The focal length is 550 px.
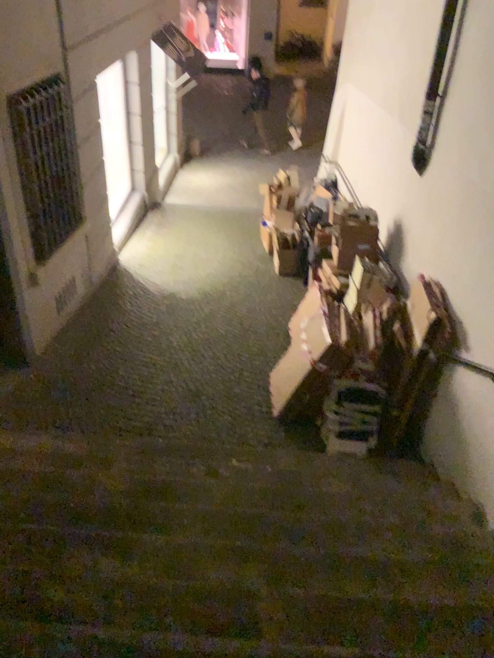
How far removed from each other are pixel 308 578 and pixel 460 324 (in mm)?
2066

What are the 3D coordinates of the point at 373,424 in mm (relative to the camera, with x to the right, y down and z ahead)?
(964, 776, 4156)

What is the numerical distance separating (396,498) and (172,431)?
1.75m

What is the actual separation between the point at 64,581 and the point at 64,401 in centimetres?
249

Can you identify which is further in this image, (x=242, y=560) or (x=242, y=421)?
(x=242, y=421)

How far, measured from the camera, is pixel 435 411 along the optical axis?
4.12 m

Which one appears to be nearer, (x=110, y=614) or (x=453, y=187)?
(x=110, y=614)

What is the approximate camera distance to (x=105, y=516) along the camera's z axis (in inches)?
114

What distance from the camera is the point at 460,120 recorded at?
147 inches

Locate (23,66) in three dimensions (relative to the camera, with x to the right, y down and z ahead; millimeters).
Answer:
(-1642, -1882, 4039)

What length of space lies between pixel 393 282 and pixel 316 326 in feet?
2.73

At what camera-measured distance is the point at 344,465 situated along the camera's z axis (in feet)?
13.1

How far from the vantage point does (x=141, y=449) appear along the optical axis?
3910 mm

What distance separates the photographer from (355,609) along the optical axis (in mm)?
2260

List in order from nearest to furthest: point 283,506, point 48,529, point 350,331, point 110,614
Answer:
point 110,614, point 48,529, point 283,506, point 350,331

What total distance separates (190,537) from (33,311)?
2776 millimetres

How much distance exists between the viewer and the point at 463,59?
372 cm

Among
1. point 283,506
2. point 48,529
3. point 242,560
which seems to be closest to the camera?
point 242,560

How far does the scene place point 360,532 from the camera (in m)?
2.93

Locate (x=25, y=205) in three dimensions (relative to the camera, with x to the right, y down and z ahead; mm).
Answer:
(-1738, -919, 4324)

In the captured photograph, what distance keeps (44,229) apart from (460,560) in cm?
390

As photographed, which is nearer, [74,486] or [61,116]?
[74,486]

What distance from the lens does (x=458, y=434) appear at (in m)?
3.60
